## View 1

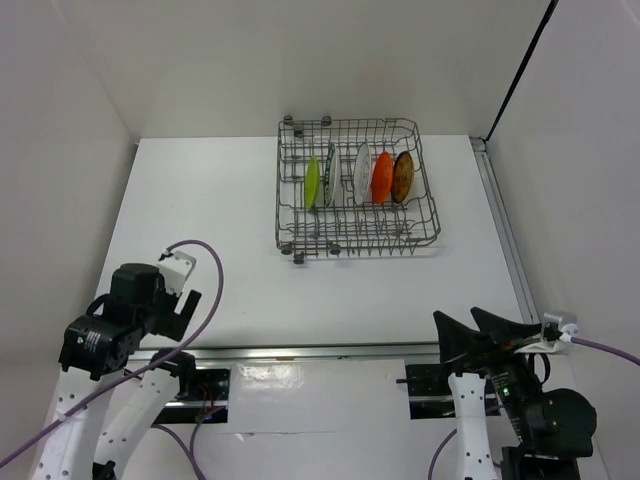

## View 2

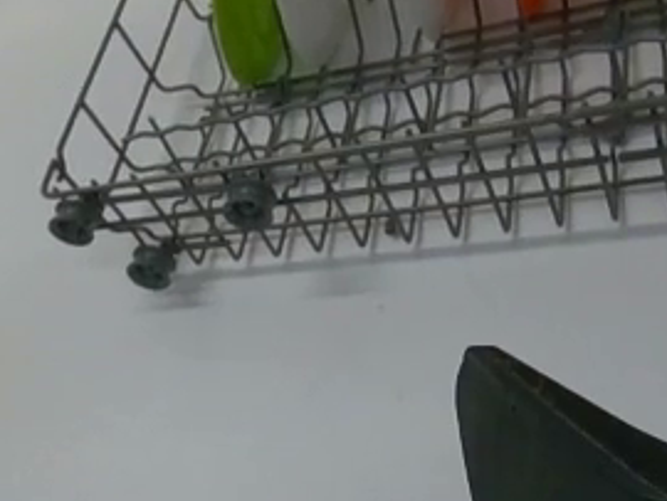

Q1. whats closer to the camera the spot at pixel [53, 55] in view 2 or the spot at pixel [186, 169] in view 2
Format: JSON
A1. {"estimate": "spot at pixel [186, 169] in view 2"}

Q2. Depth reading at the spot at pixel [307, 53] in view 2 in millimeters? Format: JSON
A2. {"estimate_mm": 655}

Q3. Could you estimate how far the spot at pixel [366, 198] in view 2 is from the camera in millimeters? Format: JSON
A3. {"estimate_mm": 627}

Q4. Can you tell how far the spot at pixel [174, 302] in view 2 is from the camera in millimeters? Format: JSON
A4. {"estimate_mm": 640}

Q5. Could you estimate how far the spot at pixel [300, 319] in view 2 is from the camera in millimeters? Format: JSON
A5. {"estimate_mm": 590}

